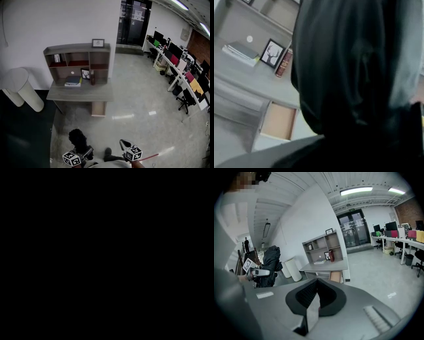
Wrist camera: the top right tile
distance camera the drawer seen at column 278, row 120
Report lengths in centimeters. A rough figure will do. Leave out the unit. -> 82
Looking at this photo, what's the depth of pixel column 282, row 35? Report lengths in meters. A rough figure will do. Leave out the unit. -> 1.00
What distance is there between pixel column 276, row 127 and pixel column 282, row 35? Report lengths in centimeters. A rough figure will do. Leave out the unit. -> 71
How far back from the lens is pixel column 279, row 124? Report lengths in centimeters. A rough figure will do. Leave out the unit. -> 80
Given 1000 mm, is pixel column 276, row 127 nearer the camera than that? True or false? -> true
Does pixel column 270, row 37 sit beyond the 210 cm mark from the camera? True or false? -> false
